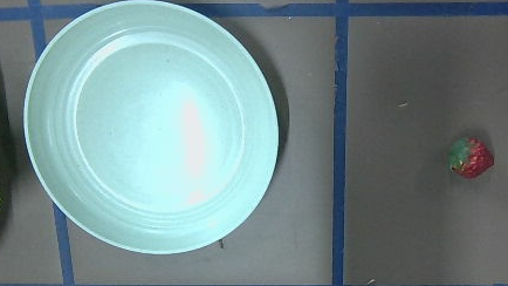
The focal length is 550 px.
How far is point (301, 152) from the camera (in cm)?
45.2
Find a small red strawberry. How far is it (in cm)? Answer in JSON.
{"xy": [472, 158], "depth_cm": 42.2}
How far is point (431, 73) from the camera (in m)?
0.433
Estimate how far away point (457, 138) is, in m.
0.447
